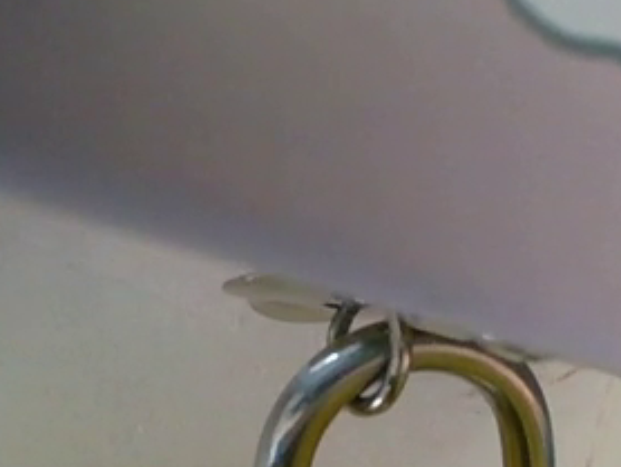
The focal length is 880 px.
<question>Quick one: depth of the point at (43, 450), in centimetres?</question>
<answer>9.8 cm</answer>
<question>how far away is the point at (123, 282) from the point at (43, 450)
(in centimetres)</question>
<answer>2.0 cm</answer>
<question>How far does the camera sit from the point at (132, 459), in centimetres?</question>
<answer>10.5 cm</answer>
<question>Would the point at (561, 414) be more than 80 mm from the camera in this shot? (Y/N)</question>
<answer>Y</answer>
